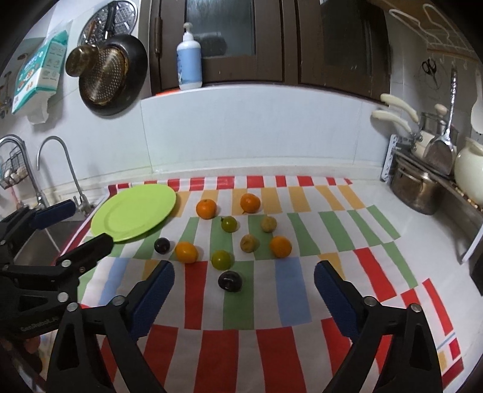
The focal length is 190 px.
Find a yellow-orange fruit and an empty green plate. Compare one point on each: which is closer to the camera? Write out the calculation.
Yellow-orange fruit: pixel (186, 252), depth ≈ 25.7 cm
Empty green plate: pixel (133, 213), depth ≈ 37.0 cm
Depths: 25.7 < 37.0
Closer: yellow-orange fruit
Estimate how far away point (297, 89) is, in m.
0.371
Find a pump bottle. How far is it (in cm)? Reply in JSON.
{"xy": [189, 60], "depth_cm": 31.9}
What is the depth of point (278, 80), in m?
0.412
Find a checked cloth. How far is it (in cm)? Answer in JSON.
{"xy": [290, 290], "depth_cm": 22.6}
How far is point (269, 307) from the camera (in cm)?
20.7
